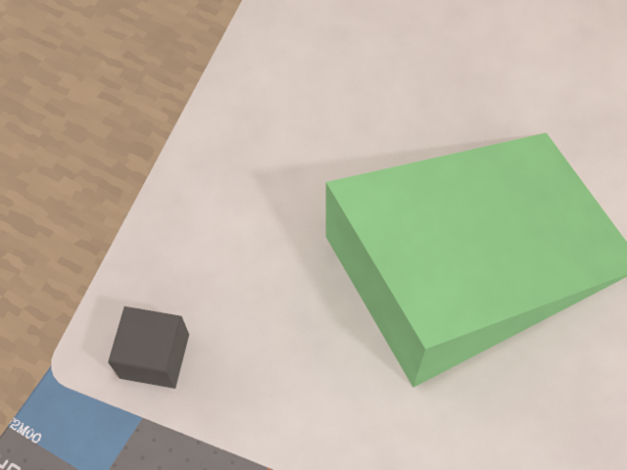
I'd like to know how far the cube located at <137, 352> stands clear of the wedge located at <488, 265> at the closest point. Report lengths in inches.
3.9
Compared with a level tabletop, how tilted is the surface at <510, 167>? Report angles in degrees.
23
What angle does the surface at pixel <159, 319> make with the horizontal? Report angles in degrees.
0
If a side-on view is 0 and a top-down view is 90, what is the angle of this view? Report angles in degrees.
65
